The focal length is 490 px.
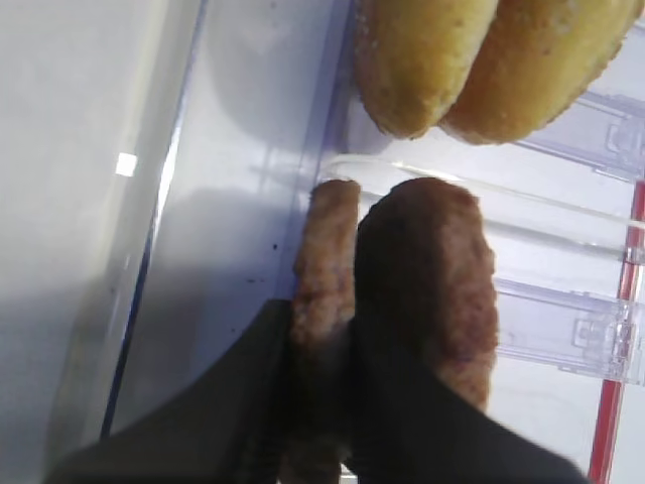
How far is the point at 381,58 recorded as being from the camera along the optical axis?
141 millimetres

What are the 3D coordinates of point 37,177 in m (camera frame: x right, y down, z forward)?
(-0.103, -0.017, 0.178)

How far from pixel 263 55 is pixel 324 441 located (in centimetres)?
15.2

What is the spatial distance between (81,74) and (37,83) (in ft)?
0.049

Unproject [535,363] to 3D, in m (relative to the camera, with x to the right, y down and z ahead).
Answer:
(0.098, 0.064, 0.232)

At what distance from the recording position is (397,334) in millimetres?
131

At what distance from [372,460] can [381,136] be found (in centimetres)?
15.5

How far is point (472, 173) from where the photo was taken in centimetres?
22.5

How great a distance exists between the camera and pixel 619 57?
0.248 meters

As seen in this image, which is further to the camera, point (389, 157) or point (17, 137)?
point (389, 157)

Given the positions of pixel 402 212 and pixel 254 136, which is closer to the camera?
pixel 402 212

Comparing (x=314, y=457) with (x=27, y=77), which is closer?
(x=314, y=457)

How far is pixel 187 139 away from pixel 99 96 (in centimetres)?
3.4

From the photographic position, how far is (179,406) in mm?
72

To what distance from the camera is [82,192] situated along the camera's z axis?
7.14 inches

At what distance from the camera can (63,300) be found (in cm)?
17.9

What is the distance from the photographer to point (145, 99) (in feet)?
0.616
